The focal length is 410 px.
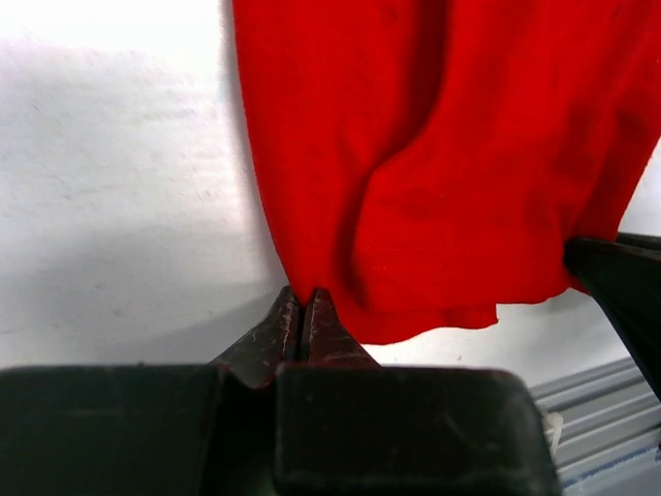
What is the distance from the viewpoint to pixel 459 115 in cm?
13.7

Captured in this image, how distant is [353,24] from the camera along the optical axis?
118mm

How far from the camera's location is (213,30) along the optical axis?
10.9 centimetres

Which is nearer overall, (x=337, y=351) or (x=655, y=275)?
(x=337, y=351)

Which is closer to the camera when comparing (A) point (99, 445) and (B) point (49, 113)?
(A) point (99, 445)

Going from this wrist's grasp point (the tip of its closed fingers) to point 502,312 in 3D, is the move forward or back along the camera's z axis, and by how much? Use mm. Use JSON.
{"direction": "forward", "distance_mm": 46}

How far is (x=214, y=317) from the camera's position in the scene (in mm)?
143

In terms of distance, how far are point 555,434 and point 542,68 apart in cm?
21.6

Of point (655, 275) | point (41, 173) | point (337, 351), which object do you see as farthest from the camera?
point (655, 275)

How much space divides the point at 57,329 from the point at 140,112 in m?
0.07

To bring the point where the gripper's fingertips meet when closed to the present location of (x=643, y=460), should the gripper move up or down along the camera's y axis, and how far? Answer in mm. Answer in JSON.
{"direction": "down", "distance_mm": 155}

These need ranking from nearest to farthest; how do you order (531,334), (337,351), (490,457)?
(490,457), (337,351), (531,334)

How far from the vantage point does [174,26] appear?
0.10 m

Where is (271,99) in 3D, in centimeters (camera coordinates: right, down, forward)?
(-1.5, -4.4, 11.7)

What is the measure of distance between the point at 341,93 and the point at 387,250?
55 millimetres

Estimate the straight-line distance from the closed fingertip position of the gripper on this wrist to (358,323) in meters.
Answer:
0.02

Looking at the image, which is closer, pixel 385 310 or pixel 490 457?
pixel 490 457

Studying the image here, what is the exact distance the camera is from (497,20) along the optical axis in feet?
0.43

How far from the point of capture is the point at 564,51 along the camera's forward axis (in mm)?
144

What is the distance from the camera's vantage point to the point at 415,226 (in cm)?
14.7

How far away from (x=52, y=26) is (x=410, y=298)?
5.20 inches

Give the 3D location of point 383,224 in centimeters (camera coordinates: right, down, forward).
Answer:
(2.1, -1.0, 14.3)

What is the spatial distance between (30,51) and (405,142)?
4.21 inches

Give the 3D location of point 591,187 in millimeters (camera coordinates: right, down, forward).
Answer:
(112, -27, 167)

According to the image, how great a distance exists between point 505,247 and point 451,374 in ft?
0.47

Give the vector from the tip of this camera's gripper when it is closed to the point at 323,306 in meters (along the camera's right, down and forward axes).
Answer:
(0.006, -0.001, -0.028)

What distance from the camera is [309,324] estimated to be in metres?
0.10
